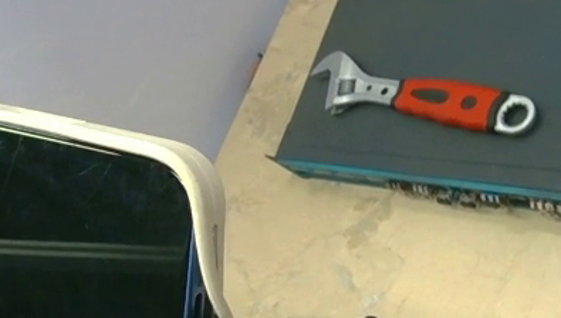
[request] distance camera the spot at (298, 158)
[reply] 24.5 inches
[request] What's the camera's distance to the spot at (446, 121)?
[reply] 19.6 inches
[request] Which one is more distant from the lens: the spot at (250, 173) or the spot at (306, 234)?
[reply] the spot at (250, 173)
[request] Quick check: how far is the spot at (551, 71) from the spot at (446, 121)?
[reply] 3.4 inches
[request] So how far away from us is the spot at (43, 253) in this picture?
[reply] 5.8 inches
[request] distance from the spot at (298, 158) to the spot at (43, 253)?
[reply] 19.0 inches
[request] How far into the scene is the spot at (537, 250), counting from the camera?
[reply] 17.9 inches
